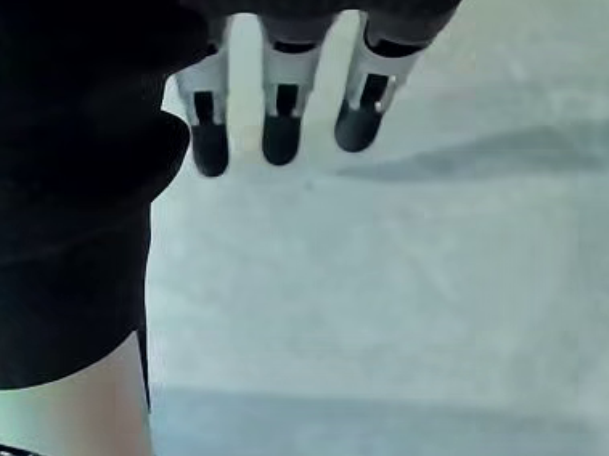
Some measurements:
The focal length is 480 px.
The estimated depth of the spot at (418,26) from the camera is 10.0 centimetres.
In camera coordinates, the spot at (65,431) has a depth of 7.0 centimetres.
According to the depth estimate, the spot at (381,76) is 13.2 centimetres from the camera.
